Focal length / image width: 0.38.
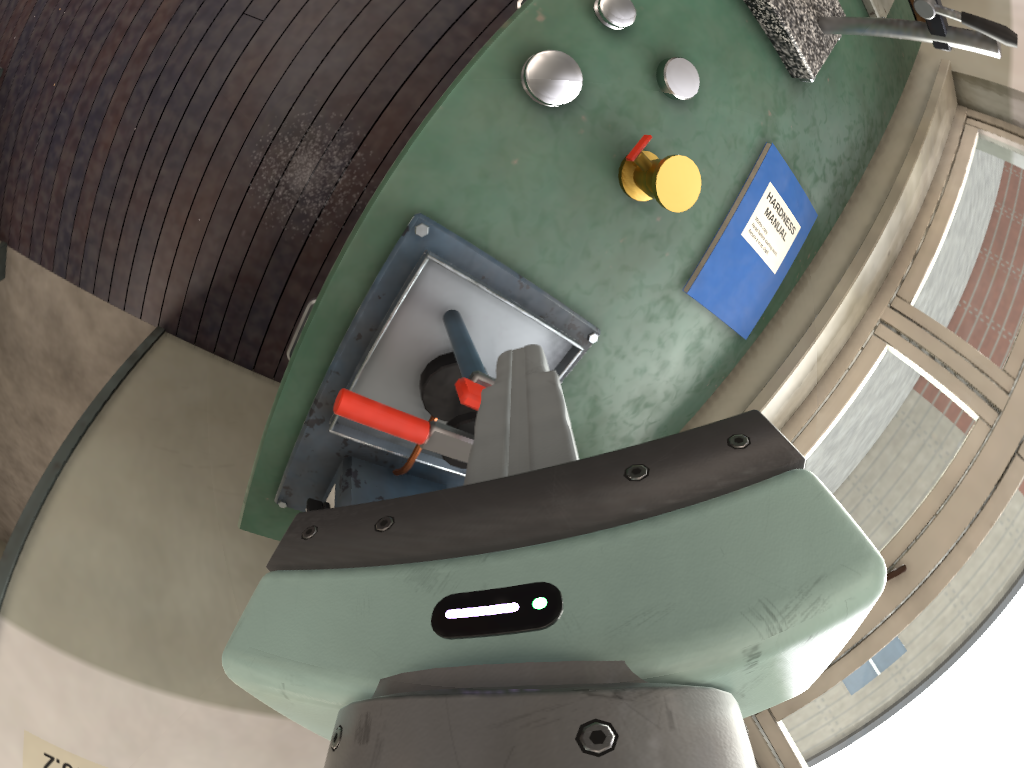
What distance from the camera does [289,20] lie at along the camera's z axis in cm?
64.8

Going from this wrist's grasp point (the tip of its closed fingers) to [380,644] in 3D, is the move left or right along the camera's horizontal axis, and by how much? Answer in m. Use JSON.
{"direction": "left", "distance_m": 0.026}

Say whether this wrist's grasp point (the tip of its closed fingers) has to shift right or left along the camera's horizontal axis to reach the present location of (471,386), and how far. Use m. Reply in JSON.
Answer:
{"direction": "left", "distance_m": 0.039}

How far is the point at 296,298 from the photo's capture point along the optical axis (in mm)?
1165

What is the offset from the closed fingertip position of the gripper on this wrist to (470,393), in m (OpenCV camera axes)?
(-0.038, 0.014, 0.112)

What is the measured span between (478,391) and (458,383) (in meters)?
0.018

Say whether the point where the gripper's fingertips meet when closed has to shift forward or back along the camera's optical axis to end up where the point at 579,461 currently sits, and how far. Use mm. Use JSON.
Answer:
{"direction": "back", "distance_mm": 111}

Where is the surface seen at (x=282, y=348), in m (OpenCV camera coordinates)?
(-0.834, -0.129, 1.241)

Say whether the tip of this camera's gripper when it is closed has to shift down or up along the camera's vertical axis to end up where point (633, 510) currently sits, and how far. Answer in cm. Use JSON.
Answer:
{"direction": "down", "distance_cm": 2.7}

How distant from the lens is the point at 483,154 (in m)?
0.371

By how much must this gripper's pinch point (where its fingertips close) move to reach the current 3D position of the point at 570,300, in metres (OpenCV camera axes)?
(0.072, -0.105, 0.322)

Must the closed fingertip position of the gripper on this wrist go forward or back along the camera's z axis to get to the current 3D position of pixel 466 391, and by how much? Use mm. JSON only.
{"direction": "forward", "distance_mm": 113}

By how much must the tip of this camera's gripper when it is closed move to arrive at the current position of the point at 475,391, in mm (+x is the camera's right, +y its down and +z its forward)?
(-35, 12, 120)

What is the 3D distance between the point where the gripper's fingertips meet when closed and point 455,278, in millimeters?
274

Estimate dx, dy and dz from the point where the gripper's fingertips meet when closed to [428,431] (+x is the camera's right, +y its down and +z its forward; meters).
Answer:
(-0.084, 0.051, 0.169)

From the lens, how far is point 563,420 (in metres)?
0.111

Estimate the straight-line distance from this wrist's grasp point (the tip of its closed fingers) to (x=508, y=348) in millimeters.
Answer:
315

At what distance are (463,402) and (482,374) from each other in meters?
0.039

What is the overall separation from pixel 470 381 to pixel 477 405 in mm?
24

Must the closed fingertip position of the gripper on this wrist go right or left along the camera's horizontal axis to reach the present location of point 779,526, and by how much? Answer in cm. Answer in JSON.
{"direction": "right", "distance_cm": 3.2}
